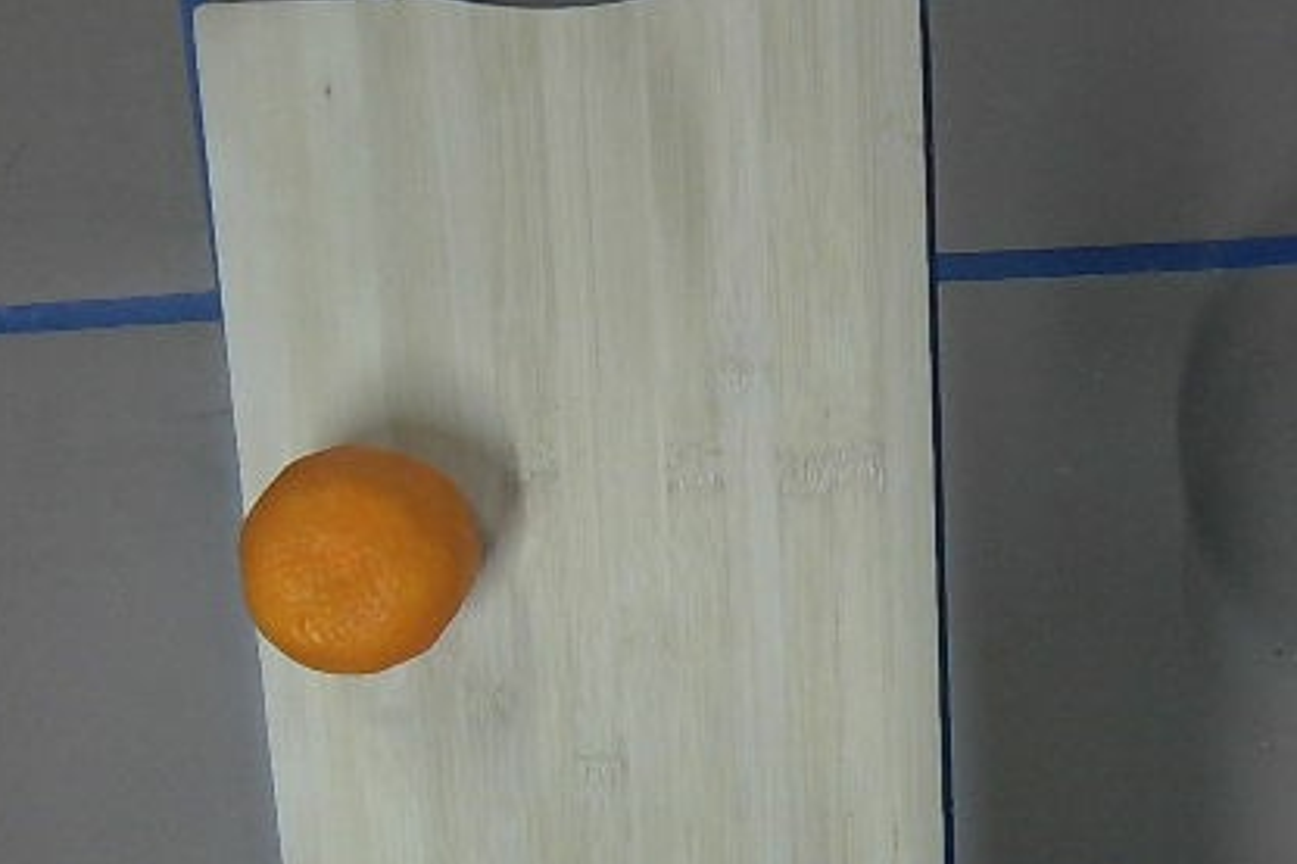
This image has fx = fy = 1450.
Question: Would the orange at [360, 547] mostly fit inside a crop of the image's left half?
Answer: yes

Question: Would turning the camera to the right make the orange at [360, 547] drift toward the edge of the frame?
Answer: yes

